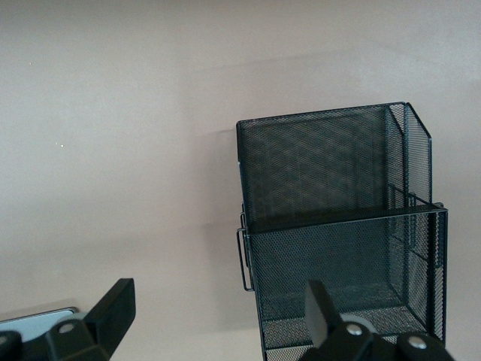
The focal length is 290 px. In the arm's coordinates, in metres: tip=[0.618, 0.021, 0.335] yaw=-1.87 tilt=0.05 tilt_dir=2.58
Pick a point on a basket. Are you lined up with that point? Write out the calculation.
Basket: at (325, 202)
Going straight down, the gripper lands at: (236, 185)
Offset right in the image ≈ 0.151 m
Offset up in the image ≈ -0.032 m
Image right, in the arm's axes = (cos(yaw), sin(yaw)) = (cos(-1.87), sin(-1.87)) = (-0.295, -0.956)
Image up, in the arm's axes = (-sin(yaw), cos(yaw)) = (0.956, -0.295)
Move = offset right · image right + offset up · image up = 0.151 · (-0.295, -0.956) + (-0.032) · (0.956, -0.295) = (-0.075, -0.135) m
Goal = tip + move = (0.618, 0.021) + (-0.075, -0.135) = (0.543, -0.114) m
Distance to move = √((-0.075)² + (-0.135)²) = 0.154 m
Lined up (within 0.02 m)? 0.154 ≥ 0.02, so no
